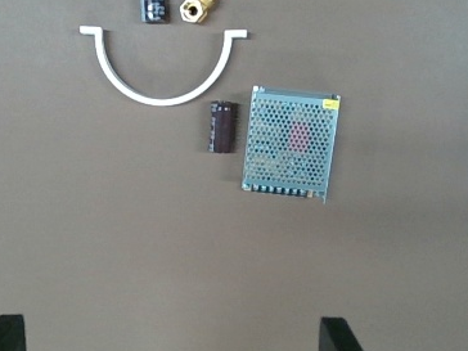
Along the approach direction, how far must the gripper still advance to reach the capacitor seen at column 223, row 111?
43.7 centimeters
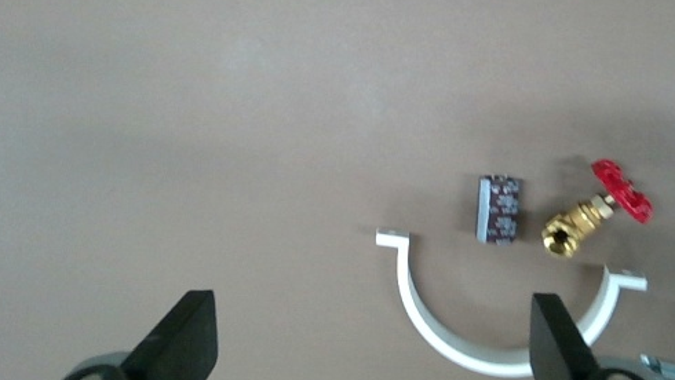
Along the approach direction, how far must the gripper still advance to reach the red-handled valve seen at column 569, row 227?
20.3 centimeters
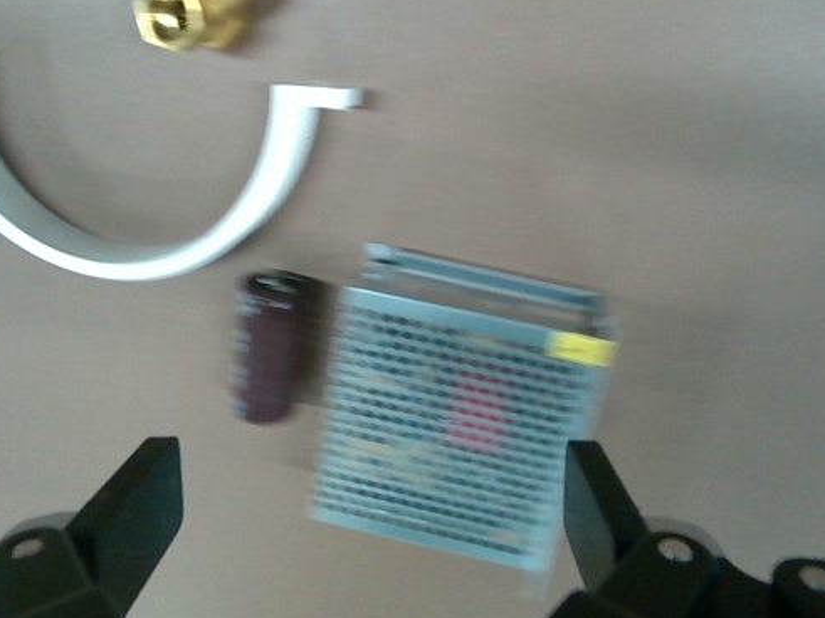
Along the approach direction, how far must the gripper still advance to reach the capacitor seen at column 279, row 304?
10.6 centimeters
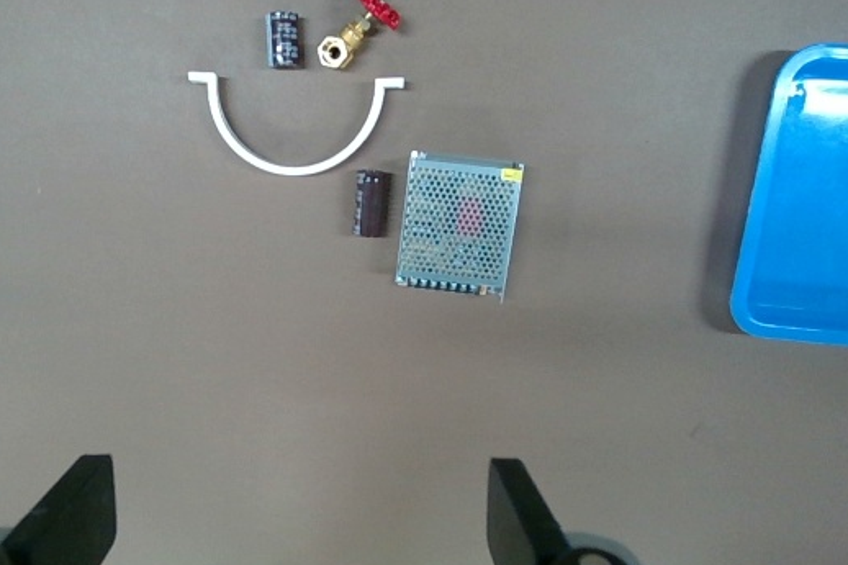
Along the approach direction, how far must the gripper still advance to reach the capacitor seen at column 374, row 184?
43.2 centimeters
